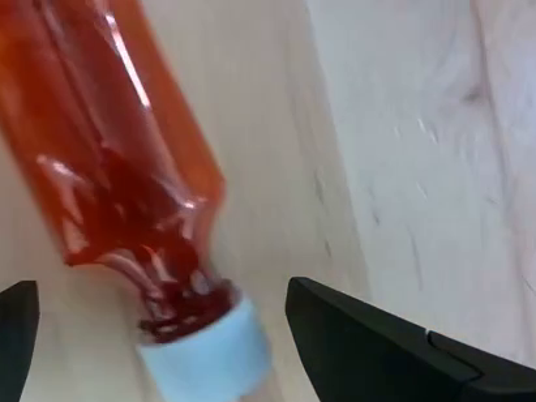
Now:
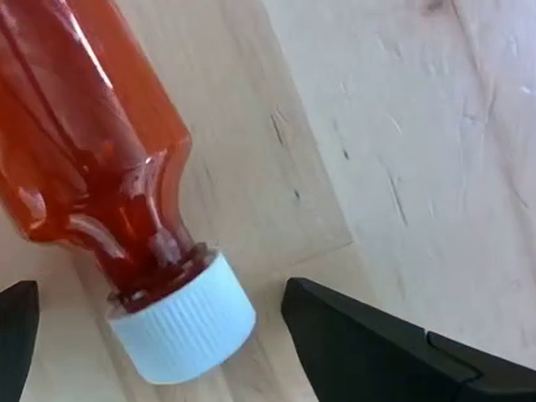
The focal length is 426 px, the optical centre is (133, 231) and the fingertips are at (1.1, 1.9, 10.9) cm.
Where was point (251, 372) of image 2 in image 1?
out of view
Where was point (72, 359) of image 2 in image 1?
[100, 372]
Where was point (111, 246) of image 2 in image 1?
[144, 278]
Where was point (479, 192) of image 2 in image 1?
[490, 269]
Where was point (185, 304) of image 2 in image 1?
[210, 342]
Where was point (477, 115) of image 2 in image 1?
[498, 200]
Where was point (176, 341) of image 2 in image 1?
[199, 373]
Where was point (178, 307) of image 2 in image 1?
[203, 344]
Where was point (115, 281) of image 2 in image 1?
[146, 310]
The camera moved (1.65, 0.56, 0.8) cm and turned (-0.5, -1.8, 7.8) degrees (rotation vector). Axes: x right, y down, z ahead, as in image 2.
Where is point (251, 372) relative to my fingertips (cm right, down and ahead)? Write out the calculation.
Match in image 1: out of view, so can't triangulate
Depth ≈ 11.4 cm
Right of the camera = (x − centre x) × depth / focal length = (251 − 133) × 11.4 / 426 = 3.2 cm
Down from the camera = (y − centre y) × depth / focal length = (372 − 231) × 11.4 / 426 = 3.8 cm
From the fingertips = (right, down, depth) − fingertips = (3.2, 3.8, 11.4) − (1.1, 1.9, 10.9) = (2.1, 1.9, 0.5) cm
Would the fingertips close on that exact spot? no
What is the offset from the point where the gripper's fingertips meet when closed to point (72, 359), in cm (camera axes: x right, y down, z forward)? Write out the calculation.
Match in image 1: (100, 372)
Lens distortion: small
With the camera's turn undone = (100, 372) rotated by (0.5, 1.8, -7.8) degrees = (133, 370)
Shift in x = 133 − 72 = 61 px
Pixels from centre = 133 − 133 = 0 px
Depth = (focal length × move right − pixels from centre × move ahead) / shift = (426 × 1.65 − 0 × 0.8) / 61 = (702.9 − 0) / 61 = 702.9 / 61 = 11.5 cm
Right of the camera = (x − centre x) × depth / focal length = (72 − 133) × 11.5 / 426 = -1.6 cm
Down from the camera = (y − centre y) × depth / focal length = (359 − 231) × 11.5 / 426 = 3.5 cm
From the fingertips = (right, down, depth) − fingertips = (-1.6, 3.5, 11.5) − (1.1, 1.9, 10.9) = (-2.7, 1.6, 0.6) cm
Would the fingertips close on that exact spot? maybe
